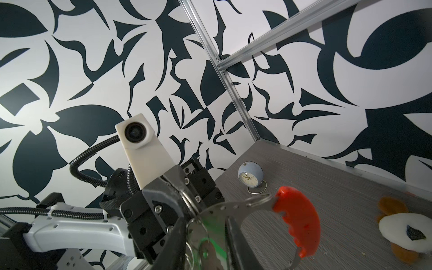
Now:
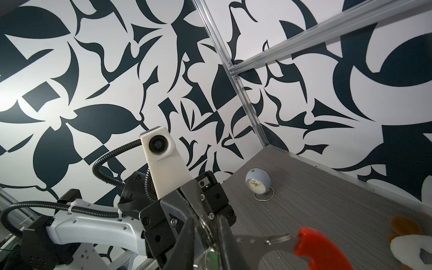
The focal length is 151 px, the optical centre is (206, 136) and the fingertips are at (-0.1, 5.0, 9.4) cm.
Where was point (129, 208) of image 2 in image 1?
[112, 206]
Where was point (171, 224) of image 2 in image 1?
[155, 212]
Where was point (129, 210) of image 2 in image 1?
[112, 208]
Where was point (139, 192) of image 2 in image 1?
[123, 189]
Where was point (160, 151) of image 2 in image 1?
[138, 140]
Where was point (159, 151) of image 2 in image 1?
[137, 140]
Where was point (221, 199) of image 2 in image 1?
[208, 184]
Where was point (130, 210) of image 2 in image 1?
[113, 207]
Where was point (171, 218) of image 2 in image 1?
[155, 205]
